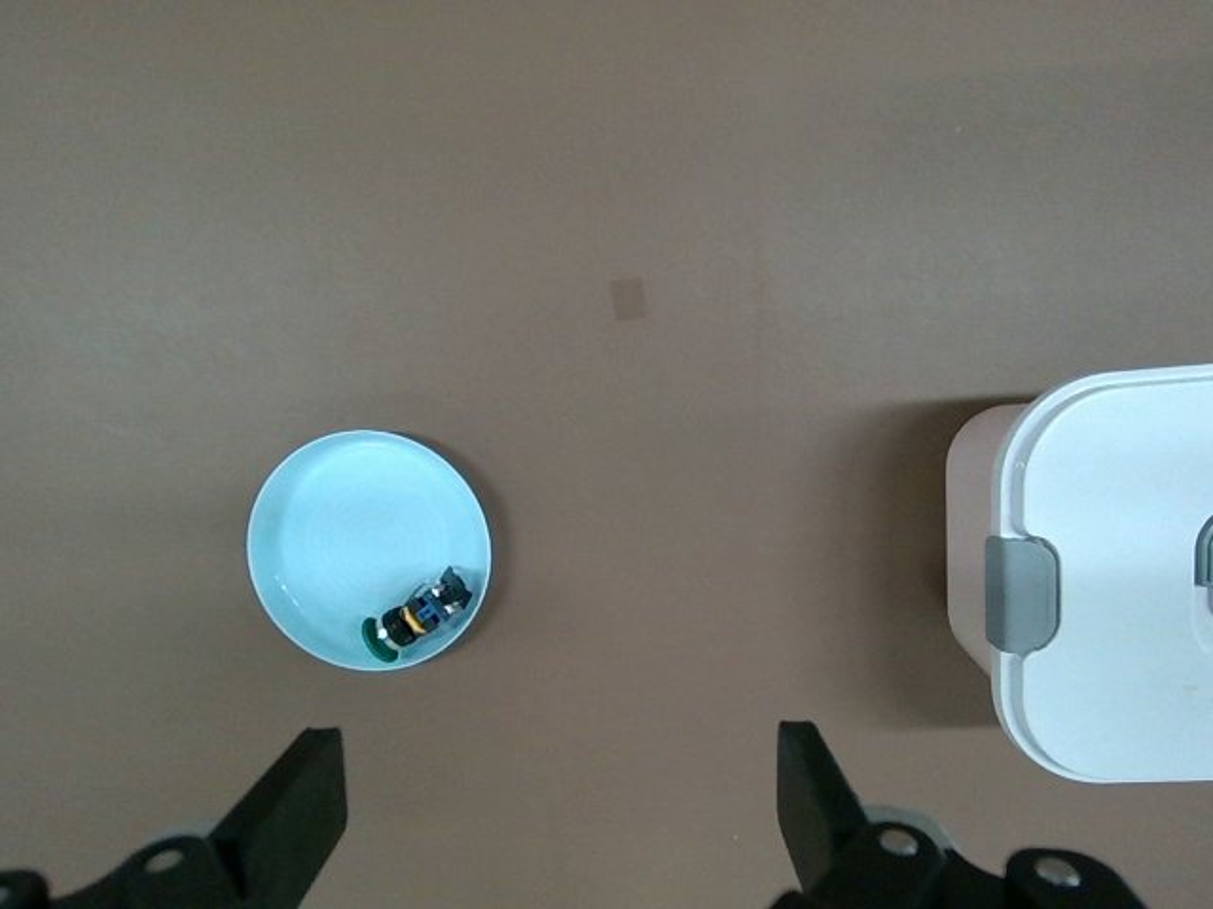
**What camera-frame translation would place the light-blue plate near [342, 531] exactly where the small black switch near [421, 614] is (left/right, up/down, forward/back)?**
right: 7.0 centimetres, down: 5.7 centimetres, back: 3.4 centimetres

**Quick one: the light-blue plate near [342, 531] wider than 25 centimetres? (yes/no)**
no

